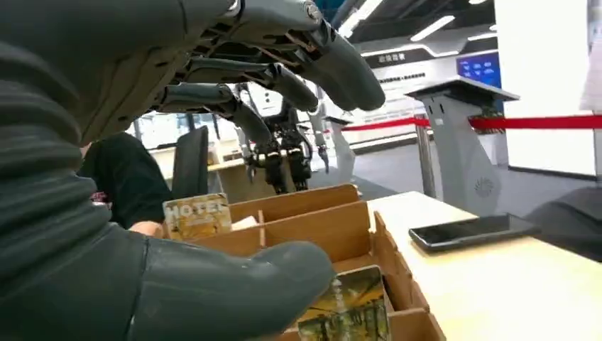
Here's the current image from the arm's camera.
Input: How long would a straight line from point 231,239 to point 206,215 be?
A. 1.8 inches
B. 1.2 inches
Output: B
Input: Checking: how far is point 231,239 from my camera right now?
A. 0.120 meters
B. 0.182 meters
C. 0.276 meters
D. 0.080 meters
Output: C
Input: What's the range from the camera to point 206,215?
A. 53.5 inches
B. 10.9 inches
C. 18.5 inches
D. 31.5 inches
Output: B
